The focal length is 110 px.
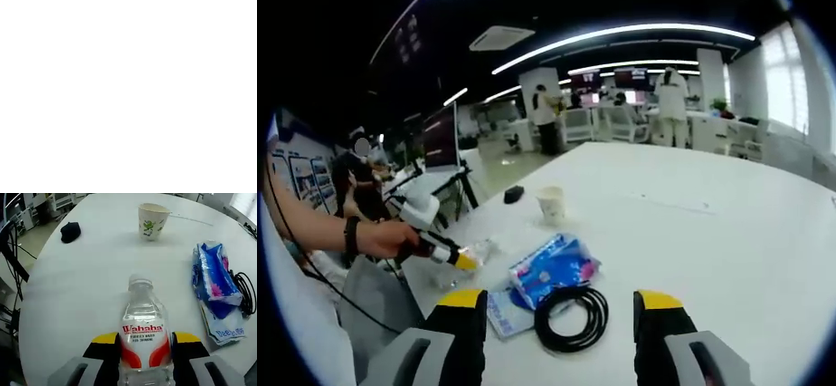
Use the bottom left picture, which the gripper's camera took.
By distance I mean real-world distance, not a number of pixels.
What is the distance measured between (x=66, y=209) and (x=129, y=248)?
3.084 m

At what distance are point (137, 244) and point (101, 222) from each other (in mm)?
168

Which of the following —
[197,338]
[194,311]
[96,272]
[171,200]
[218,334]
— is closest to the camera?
[197,338]

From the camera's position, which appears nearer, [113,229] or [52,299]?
[52,299]

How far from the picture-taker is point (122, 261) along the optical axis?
0.213 meters

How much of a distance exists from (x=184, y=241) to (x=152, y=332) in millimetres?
278

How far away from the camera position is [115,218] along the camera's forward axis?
0.315 meters

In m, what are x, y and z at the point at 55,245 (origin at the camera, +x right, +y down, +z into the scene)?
(-0.216, -0.121, 0.250)

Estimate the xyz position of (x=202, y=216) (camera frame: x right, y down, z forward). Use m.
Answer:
(0.411, -0.422, 0.420)

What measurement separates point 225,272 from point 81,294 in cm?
26.7

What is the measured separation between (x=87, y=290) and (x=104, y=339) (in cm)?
10.8

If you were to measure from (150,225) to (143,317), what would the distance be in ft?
0.660

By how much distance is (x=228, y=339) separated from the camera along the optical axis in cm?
10.1

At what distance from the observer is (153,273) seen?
0.198 metres

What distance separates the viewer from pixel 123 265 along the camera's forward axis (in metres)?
0.206

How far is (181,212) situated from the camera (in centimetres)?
40.0

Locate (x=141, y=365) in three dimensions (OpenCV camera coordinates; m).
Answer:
(0.008, 0.063, 0.075)

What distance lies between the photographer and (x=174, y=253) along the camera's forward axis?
22.8 cm

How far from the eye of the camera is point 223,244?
0.277 metres

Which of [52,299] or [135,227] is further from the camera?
[135,227]

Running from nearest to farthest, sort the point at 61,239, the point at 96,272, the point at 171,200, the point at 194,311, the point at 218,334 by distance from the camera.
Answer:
the point at 218,334 < the point at 194,311 < the point at 96,272 < the point at 61,239 < the point at 171,200

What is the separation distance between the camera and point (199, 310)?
158mm

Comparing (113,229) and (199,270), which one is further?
(113,229)
